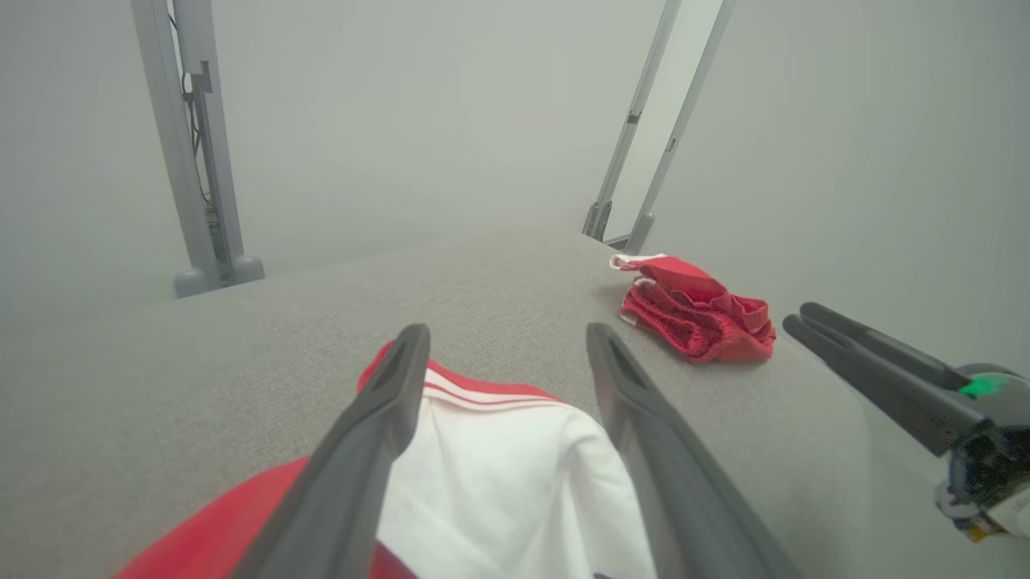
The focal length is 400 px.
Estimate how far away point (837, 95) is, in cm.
82.1
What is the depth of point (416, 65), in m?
0.62
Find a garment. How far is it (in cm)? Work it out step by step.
Position in the image: (713, 322)
Opposite edges: (632, 282), (772, 353)
Apparent size = sqrt((772 - 632)^2 + (353 - 282)^2) = 157 px
Physical size: about 14.8 cm
Depth = focal length * physical size / apparent size = 400 * 14.8 / 157 = 37.7 cm
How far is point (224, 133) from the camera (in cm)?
49.1
